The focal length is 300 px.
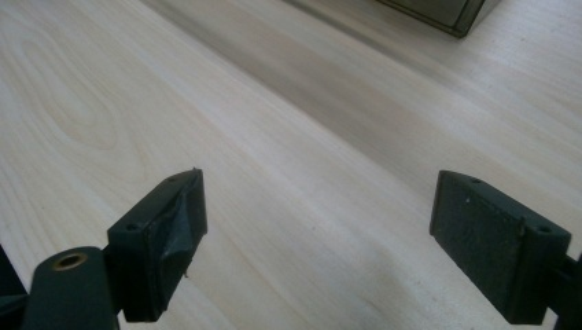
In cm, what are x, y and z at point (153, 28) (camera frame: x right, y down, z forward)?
(-9.7, -9.6, 20.9)

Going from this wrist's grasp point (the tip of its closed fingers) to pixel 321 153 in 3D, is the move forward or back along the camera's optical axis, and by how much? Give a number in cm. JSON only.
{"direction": "forward", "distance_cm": 4.0}

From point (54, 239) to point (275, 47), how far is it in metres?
0.159

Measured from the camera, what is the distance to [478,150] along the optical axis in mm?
151

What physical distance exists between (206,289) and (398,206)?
0.091 metres

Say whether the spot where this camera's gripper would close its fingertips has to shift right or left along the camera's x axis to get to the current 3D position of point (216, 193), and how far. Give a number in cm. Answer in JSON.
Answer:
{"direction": "left", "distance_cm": 4.4}

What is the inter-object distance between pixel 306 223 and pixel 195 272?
0.171 ft

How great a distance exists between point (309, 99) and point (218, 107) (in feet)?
0.170

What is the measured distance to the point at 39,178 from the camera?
15.1cm

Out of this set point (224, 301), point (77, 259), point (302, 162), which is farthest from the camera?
point (302, 162)

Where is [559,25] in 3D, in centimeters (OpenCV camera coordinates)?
(17.9, -9.3, 19.8)

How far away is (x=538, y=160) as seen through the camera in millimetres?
148

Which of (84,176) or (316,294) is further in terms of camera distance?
(84,176)

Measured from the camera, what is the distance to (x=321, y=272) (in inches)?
4.89

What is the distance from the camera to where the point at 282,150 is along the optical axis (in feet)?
0.507

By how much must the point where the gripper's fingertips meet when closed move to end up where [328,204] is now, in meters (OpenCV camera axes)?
(0.009, 0.012, 0.027)

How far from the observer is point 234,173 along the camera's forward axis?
14.9 centimetres

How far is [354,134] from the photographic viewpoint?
0.158 meters

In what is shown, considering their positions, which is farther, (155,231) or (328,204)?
(328,204)

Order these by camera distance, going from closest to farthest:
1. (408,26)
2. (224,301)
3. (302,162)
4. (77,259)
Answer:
(77,259) → (224,301) → (302,162) → (408,26)

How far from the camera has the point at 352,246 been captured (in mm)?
129

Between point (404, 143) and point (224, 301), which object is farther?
point (404, 143)

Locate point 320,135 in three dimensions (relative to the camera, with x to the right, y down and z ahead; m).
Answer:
(0.016, -0.016, 0.158)

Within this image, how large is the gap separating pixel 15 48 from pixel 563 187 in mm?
336

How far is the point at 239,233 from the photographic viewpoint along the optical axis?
0.134m

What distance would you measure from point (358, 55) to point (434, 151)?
78 mm

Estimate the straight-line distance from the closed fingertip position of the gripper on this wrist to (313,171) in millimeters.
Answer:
36
